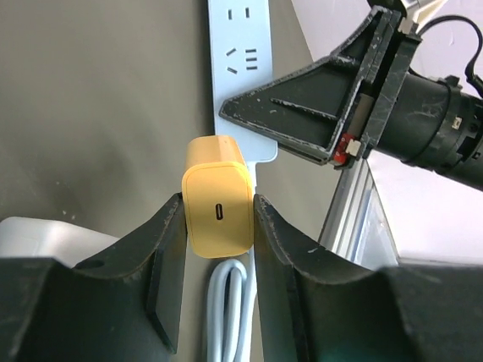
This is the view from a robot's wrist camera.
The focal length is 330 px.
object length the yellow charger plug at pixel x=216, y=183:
5cm
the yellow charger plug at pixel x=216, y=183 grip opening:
3cm
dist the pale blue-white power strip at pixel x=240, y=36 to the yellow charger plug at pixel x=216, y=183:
15cm
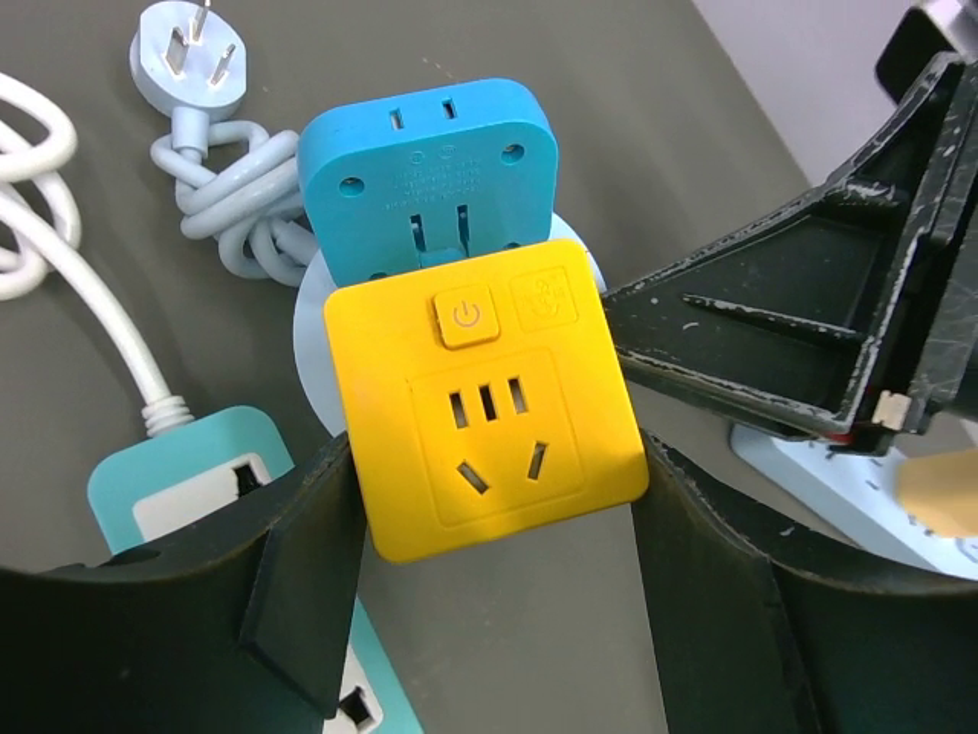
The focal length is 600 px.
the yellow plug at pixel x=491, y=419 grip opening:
6cm
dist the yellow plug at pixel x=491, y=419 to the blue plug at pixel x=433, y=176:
6cm
